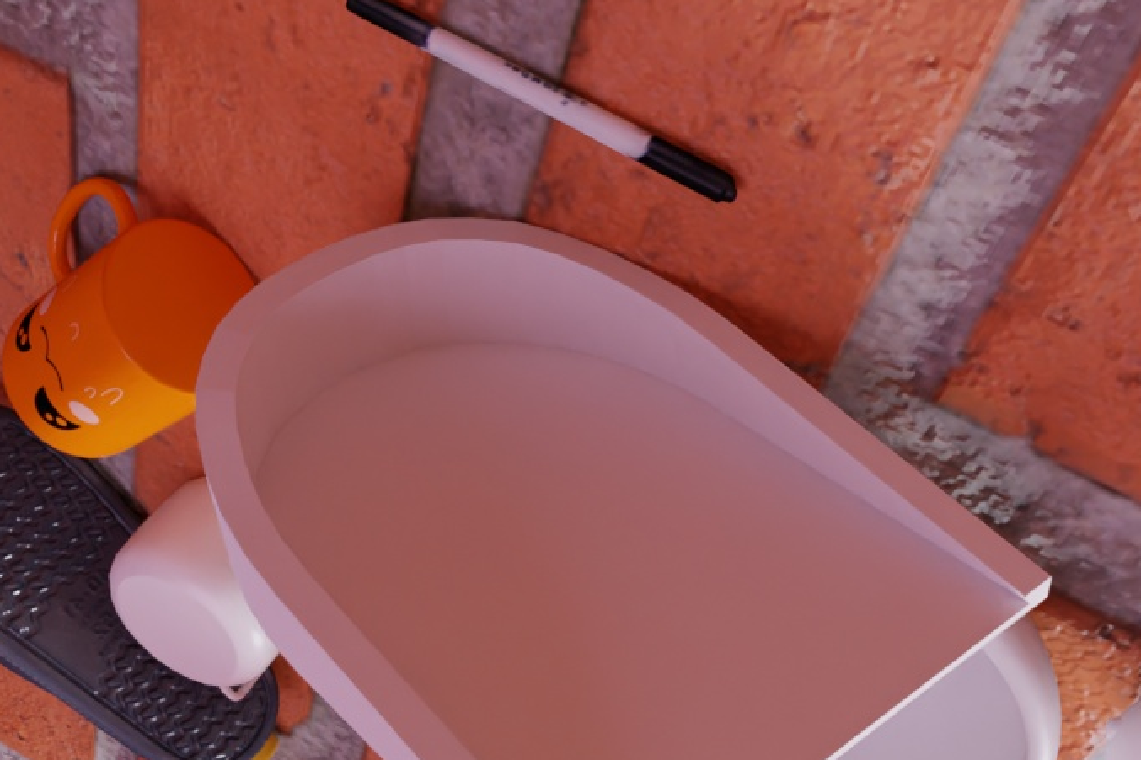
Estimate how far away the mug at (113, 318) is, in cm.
67.3
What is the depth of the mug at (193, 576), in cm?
78.6
